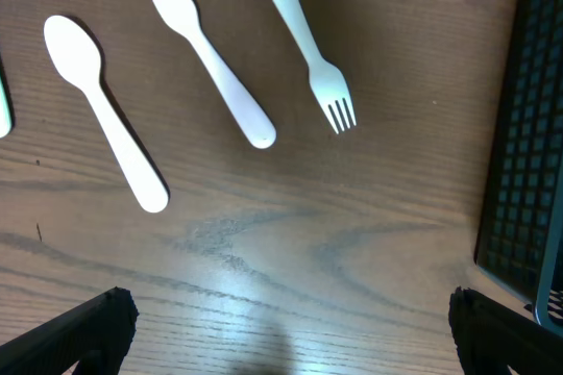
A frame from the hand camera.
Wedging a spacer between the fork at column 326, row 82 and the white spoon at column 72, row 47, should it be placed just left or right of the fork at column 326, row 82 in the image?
Left
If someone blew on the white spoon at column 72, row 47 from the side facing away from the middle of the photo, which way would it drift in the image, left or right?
Right
